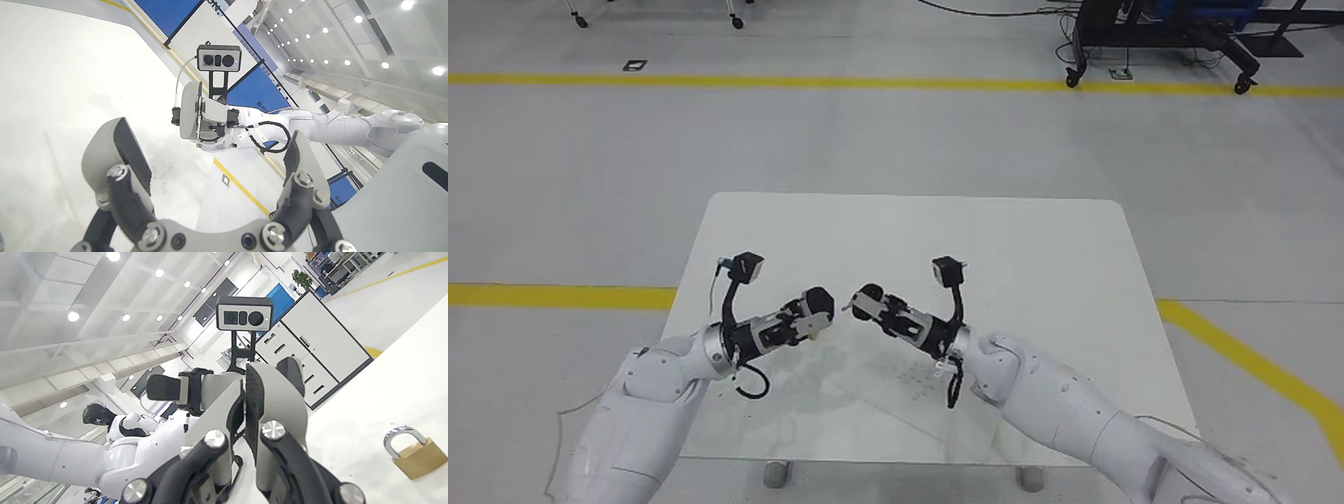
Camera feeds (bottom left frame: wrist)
**Question:** What would you say the width of the padlock at (418, 454) is? Tell me briefly.
**Answer:** The true width of the padlock at (418, 454) is 4.3 cm.

**Question:** Work out how far the padlock at (418, 454) is from the camera's viewpoint. Tell me briefly.
**Answer:** The depth of the padlock at (418, 454) is 21.8 cm.

